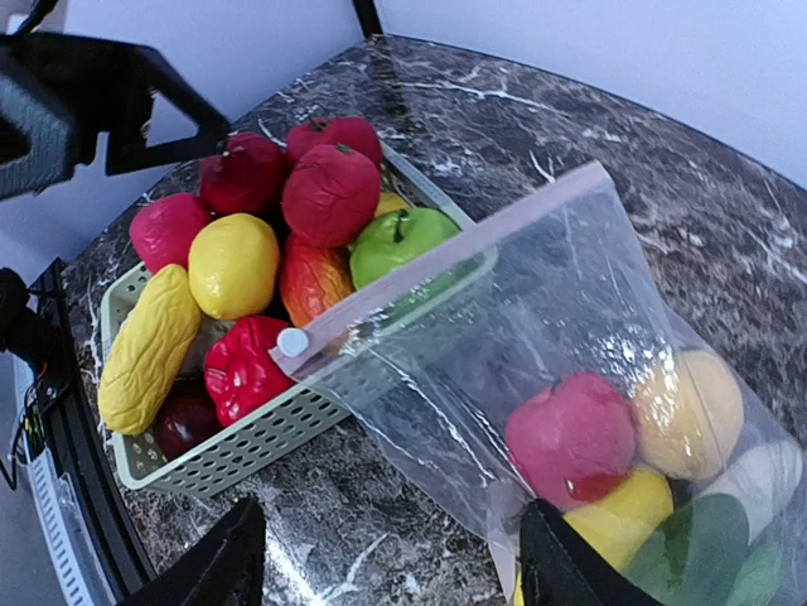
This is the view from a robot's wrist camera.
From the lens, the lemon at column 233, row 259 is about 10 in away.
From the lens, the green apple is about 11 in away.
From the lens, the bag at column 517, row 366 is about 12 in away.
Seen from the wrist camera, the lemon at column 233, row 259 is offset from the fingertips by 4 in left.
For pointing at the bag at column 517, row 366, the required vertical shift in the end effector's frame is down.
